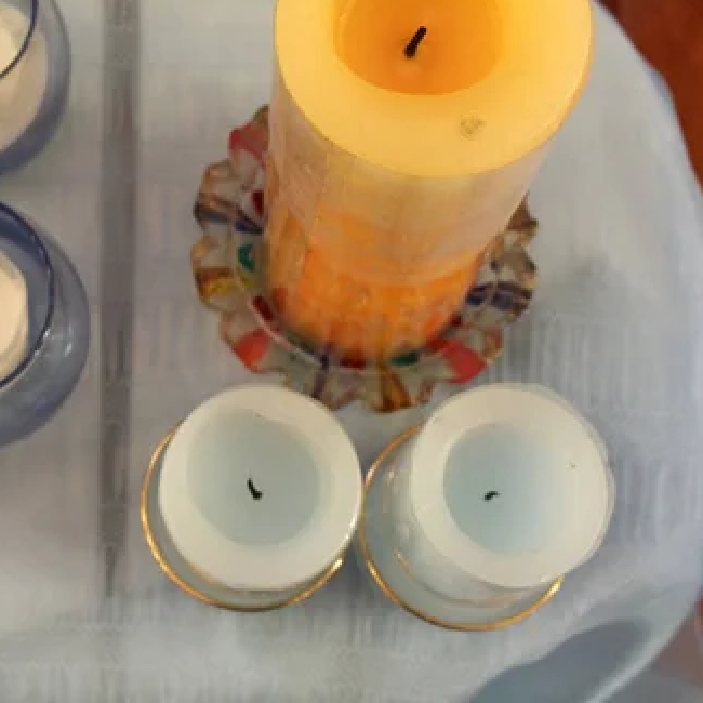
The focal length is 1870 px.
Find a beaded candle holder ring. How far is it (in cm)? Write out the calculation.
Pixel: (342, 370)
Endpoints: (195, 245), (498, 353)
Apparent size = √((498 - 195)² + (353 - 245)²) = 322 px
Physical size ≈ 9.8 cm
Distance = focal length × physical size / apparent size = 1870 × 9.8 / 322 = 56.9 cm
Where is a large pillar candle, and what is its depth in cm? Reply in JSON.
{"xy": [412, 107], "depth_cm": 44.4}
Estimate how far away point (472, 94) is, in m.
0.445
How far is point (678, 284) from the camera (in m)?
0.593
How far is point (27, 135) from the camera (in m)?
0.575
